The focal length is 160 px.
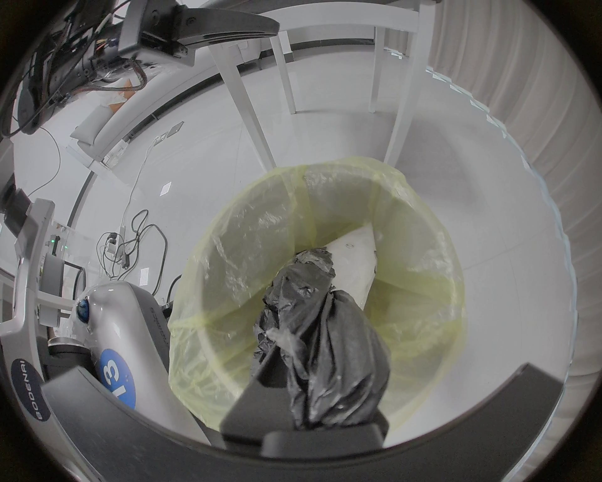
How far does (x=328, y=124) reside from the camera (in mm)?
526

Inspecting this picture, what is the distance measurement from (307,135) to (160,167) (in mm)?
816

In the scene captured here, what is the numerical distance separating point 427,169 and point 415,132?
0.635ft

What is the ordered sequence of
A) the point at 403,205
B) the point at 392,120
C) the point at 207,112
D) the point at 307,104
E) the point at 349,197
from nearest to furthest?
1. the point at 403,205
2. the point at 349,197
3. the point at 392,120
4. the point at 307,104
5. the point at 207,112

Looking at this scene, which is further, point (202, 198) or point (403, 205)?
point (202, 198)

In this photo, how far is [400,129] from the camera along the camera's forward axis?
0.27 m

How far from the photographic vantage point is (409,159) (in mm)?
415

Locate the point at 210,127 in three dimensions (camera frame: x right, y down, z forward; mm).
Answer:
(-493, -623, 701)

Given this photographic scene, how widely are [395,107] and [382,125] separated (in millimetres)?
190

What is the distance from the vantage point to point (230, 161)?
54.3 centimetres

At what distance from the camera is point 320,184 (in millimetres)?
162

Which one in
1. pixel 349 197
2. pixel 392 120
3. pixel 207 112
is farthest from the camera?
pixel 207 112

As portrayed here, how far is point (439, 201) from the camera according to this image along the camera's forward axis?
0.35 m

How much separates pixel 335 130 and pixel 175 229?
2.191ft

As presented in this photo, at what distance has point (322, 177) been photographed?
0.16 metres

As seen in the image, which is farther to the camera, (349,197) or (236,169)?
(236,169)

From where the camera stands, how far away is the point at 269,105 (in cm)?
66.0

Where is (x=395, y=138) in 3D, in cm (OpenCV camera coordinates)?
(20.8, -22.7, 29.1)

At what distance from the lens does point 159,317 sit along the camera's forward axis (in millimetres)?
199

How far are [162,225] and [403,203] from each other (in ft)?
2.39

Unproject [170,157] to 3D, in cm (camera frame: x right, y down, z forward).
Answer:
(-72.4, -46.5, 68.7)

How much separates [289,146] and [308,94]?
1.428 feet

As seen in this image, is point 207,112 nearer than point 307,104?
No
